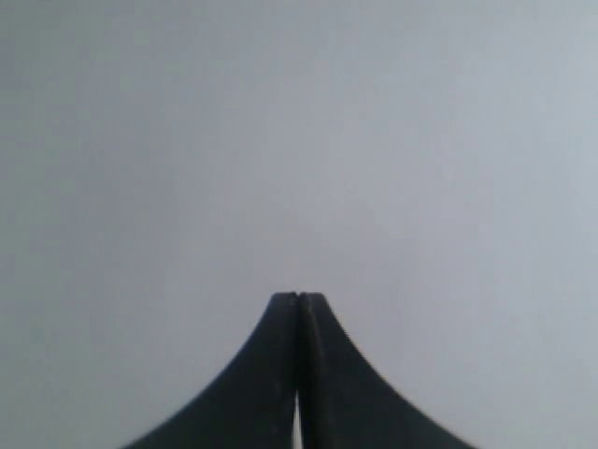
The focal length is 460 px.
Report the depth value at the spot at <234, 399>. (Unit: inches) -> That's 2.8 inches.
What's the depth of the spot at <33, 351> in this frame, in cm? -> It's 47.8 centimeters away.
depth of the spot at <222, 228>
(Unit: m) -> It's about 0.480 meters away.
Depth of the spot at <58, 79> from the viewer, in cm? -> Looks like 49.0 centimeters.
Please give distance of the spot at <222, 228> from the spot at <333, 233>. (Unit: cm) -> approx 11.5 centimeters
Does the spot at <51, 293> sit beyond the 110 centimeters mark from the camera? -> No
